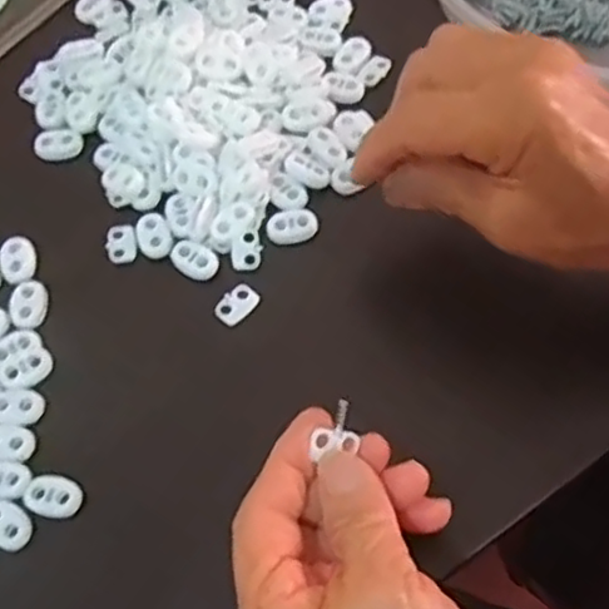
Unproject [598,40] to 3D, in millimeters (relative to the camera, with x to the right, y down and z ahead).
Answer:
(148, -132, 409)

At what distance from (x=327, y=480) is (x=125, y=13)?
0.30 m

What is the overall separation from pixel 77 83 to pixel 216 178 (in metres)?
0.10

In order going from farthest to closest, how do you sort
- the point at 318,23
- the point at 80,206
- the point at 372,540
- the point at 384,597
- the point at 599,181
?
the point at 318,23 > the point at 80,206 > the point at 599,181 > the point at 372,540 > the point at 384,597

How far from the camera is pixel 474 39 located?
302 millimetres

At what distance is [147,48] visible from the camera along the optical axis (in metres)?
0.41

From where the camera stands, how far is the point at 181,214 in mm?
371

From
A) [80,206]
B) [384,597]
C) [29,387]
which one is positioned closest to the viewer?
[384,597]

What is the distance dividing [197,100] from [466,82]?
5.94 inches

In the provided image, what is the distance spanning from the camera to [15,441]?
1.069 ft

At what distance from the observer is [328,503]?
0.26 m

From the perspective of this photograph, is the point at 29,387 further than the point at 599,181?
Yes

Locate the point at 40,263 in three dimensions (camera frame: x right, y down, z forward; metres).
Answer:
(-0.120, -0.018, 0.373)

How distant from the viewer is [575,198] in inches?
10.41

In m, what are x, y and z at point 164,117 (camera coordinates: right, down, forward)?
(-0.065, -0.086, 0.386)

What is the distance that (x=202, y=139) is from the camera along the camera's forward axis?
38.2 cm

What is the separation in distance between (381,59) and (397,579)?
0.28 metres

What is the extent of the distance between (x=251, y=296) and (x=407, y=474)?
4.66 inches

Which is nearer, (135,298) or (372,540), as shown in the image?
(372,540)

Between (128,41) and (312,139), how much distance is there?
0.378 feet

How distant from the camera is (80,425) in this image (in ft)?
1.09

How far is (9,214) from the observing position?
387 millimetres

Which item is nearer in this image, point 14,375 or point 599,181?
point 599,181
